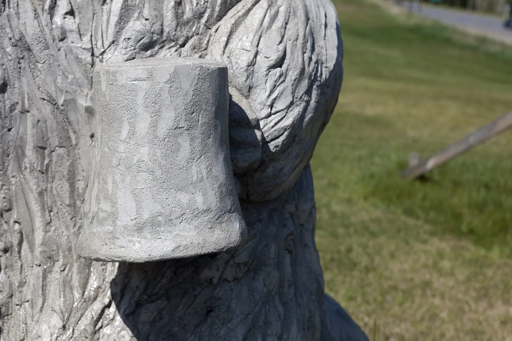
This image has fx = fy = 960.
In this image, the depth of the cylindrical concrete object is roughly 1.38 m.
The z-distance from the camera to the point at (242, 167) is 1.53 m.
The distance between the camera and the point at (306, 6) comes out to 1.61 m.
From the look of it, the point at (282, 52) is 1.52 m from the camera.
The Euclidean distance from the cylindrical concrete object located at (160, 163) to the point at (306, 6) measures 0.41 m.
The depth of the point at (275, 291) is 1.71 m.
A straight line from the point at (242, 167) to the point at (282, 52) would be 0.19 m long.
